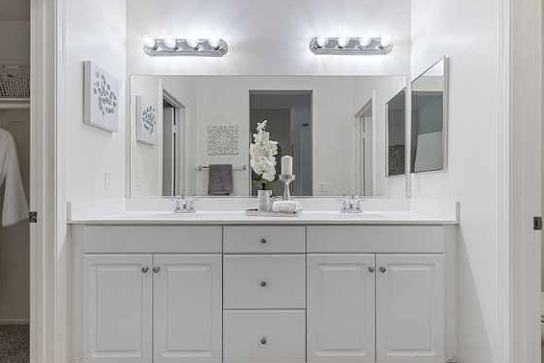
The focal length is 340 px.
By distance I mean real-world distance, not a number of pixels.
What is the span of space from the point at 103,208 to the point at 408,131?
2047 millimetres

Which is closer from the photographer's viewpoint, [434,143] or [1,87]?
[434,143]

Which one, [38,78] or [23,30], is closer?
[38,78]

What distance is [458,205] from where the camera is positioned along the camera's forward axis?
1742mm

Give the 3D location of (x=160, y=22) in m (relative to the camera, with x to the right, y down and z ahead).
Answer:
(-0.79, -1.12, 2.45)

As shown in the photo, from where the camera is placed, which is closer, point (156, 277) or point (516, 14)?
point (516, 14)

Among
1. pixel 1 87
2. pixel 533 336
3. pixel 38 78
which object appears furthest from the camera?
pixel 1 87

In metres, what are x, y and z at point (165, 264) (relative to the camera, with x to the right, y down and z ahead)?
(-0.54, 0.43, 1.76)

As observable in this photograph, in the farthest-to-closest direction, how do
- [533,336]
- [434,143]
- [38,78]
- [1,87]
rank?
1. [1,87]
2. [434,143]
3. [38,78]
4. [533,336]

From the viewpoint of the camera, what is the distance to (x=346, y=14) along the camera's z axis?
2.43 metres

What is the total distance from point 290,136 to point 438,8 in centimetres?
117

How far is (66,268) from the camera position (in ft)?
5.70

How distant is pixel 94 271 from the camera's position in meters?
1.76

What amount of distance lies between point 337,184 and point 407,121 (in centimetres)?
66

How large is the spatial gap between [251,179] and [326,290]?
973mm

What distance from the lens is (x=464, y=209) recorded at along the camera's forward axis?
169 centimetres

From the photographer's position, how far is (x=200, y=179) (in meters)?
2.41

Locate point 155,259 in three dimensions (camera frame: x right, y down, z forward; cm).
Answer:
(-60, 40, 177)

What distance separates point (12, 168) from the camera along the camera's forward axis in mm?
2214

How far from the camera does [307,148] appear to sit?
2.39 metres

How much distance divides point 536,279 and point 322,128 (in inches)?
58.6

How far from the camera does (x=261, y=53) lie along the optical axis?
96.3 inches

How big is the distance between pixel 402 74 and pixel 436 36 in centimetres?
40
